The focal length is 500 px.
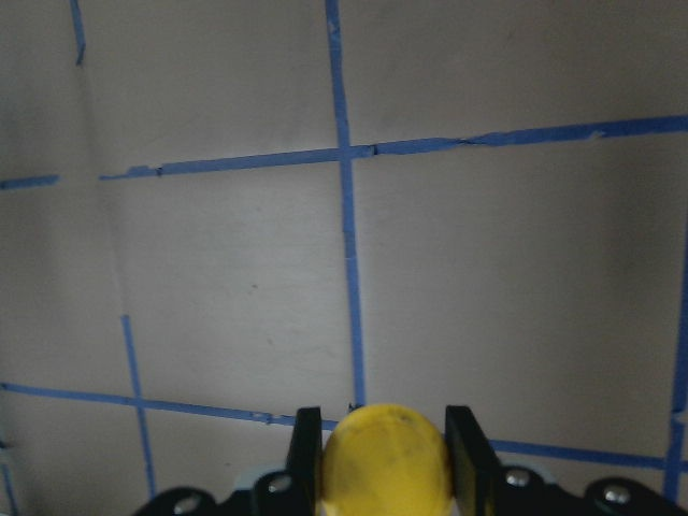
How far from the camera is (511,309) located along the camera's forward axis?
0.375m

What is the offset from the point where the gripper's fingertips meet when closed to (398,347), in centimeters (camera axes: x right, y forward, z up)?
(3.1, 25.3, -1.6)

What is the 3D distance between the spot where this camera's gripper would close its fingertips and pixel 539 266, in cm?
24.3

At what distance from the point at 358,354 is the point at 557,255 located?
0.178m

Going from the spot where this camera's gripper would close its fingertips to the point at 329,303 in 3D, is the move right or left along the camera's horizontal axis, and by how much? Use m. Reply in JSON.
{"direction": "left", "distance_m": 0.026}

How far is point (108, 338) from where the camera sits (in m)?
0.522

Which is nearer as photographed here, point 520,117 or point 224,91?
point 520,117

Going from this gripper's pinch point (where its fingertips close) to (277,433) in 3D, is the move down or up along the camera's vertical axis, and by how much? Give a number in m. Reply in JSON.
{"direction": "down", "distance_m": 0.109}

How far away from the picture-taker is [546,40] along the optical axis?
32.7cm

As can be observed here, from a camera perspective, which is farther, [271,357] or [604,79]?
[271,357]

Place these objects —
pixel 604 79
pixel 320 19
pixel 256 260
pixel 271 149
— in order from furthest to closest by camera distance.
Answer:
pixel 256 260 → pixel 271 149 → pixel 320 19 → pixel 604 79

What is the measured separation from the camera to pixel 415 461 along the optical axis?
147 mm

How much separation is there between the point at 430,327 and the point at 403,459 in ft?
0.844

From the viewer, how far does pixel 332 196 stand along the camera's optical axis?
15.83 inches

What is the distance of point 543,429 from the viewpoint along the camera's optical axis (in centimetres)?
38.7

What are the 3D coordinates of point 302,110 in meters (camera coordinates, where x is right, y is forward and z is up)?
(-0.034, 0.394, 0.117)

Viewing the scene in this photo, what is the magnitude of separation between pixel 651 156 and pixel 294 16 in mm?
271

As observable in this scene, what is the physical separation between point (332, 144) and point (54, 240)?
32.4 cm

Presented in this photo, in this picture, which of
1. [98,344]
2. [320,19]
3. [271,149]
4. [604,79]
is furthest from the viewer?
[98,344]

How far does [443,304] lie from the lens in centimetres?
39.1

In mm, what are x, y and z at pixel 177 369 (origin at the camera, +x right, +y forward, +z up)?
(-168, 498, -111)

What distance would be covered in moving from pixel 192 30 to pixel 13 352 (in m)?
0.429

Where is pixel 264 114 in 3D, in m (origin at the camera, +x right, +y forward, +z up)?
(-0.066, 0.406, 0.117)

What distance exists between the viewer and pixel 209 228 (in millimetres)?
449

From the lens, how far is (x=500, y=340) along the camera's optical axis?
0.383m

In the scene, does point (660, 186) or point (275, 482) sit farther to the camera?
point (660, 186)

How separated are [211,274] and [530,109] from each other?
300mm
